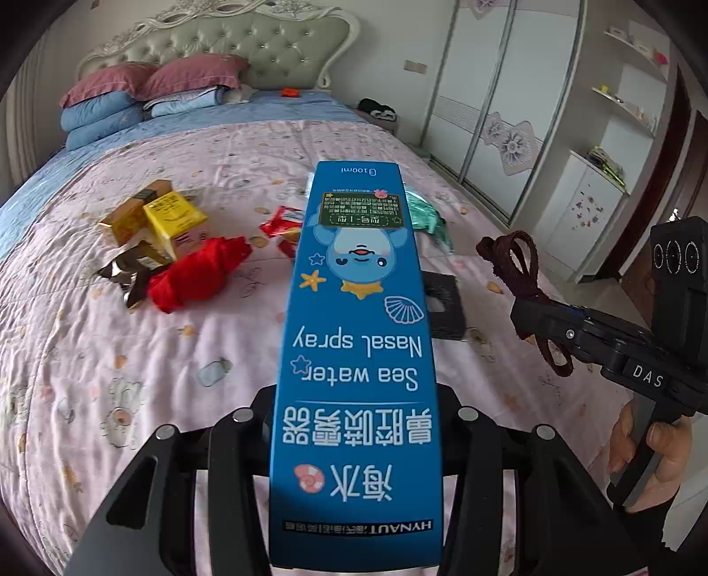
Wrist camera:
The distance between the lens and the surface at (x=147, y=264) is 21 centimetres.
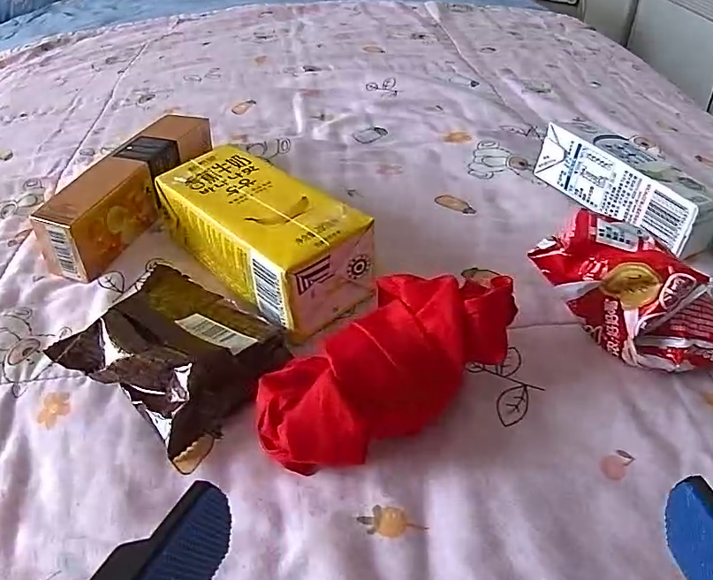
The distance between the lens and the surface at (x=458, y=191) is 32 centimetres.
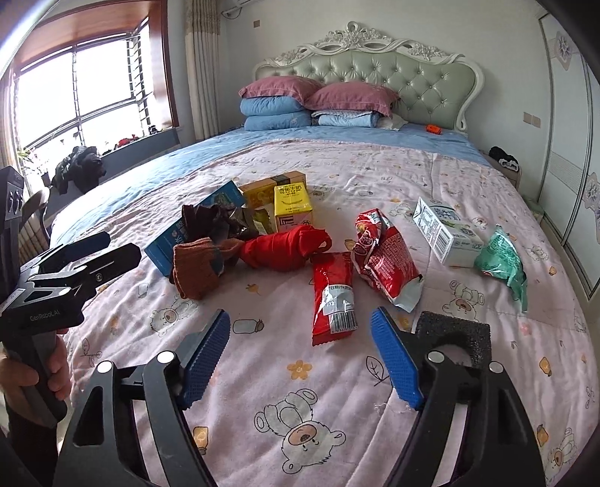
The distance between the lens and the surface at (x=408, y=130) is 120 centimetres.
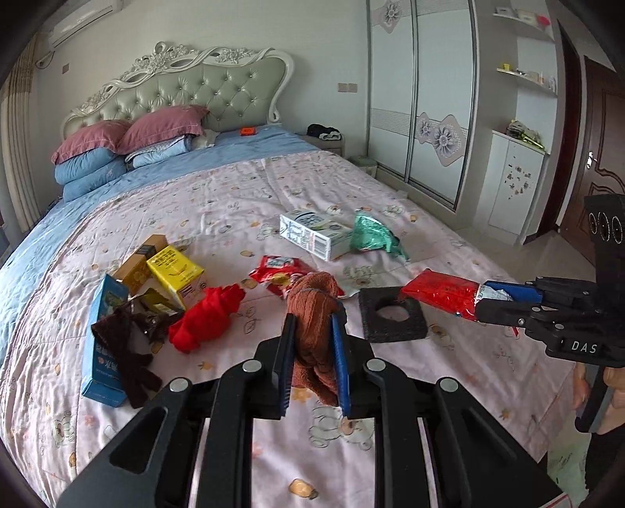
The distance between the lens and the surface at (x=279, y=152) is 96 centimetres.
